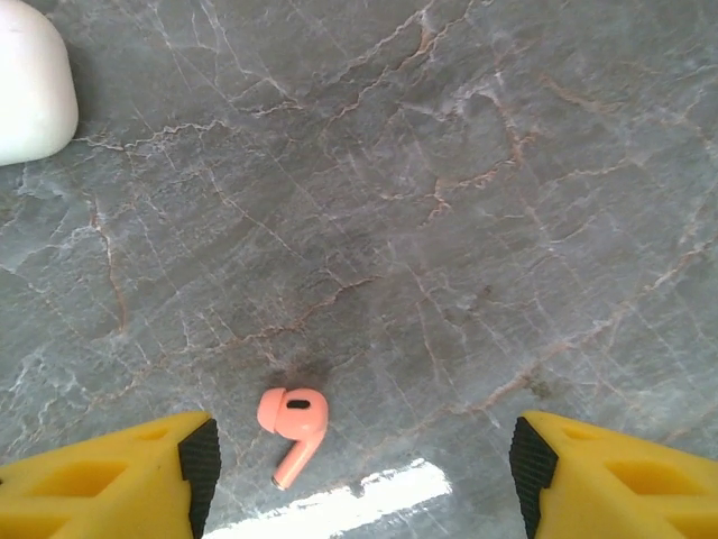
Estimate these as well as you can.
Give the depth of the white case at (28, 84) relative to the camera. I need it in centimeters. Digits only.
11.8
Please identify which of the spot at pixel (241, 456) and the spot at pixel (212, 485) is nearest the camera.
spot at pixel (212, 485)
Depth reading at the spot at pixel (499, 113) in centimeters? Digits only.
14.8
